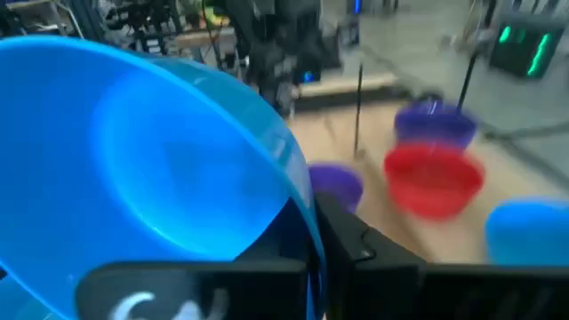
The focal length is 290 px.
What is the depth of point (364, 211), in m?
0.490
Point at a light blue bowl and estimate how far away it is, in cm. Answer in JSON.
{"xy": [155, 170], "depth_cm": 14.1}
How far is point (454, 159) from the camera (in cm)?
41.6
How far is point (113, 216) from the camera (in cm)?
14.5
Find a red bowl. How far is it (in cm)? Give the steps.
Pixel: (436, 177)
Edges: (433, 145), (433, 219)
Size in the image = 219 - 145 = 74 px
Physical size ≈ 11.0 cm
Distance = focal length * physical size / size in the image = 290 * 11.0 / 74 = 43.1 cm
